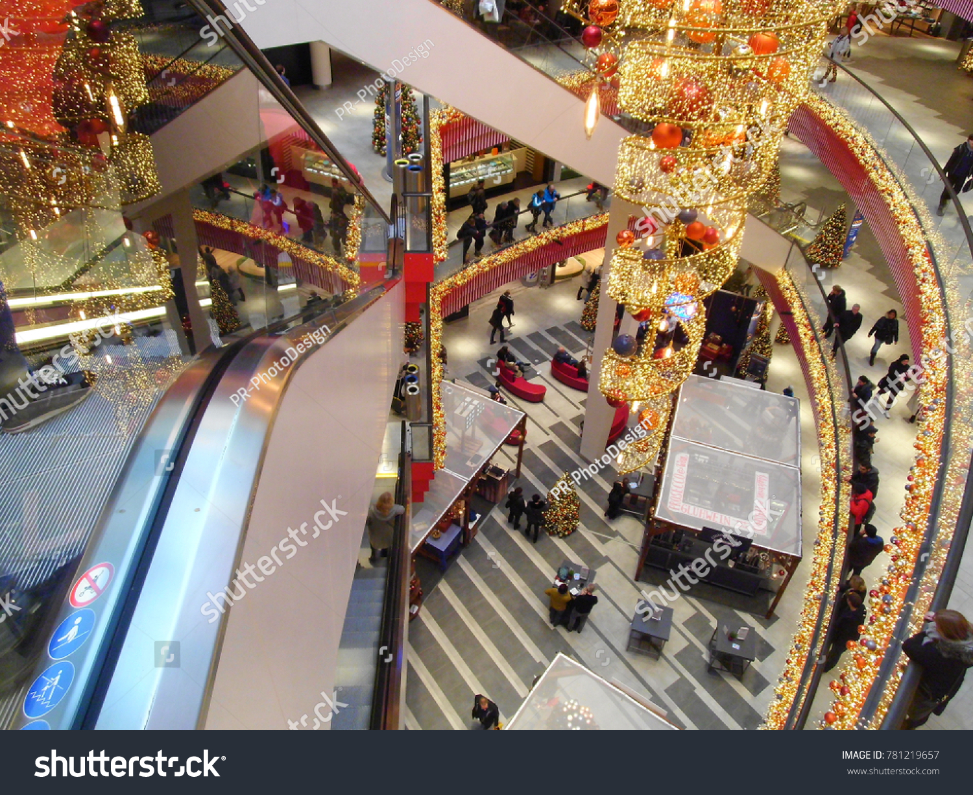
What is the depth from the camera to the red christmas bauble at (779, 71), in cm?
567.2
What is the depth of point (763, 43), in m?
5.188
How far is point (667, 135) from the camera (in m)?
5.836
